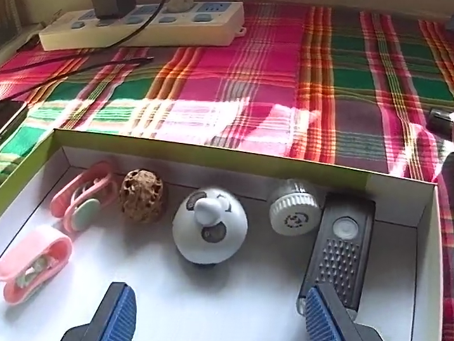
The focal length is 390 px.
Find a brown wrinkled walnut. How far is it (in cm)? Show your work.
Pixel: (141, 195)
Edges: (142, 169), (142, 222)
Apparent span = 222 − 169 = 53 px
True span ≈ 2.9 cm
Depth = focal length × true span / apparent span = 390 × 2.9 / 53 = 21.3 cm
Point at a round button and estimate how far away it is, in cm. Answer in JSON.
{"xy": [345, 227], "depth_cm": 17.9}
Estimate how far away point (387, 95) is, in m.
0.296
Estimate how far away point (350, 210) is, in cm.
18.6
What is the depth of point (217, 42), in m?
0.378
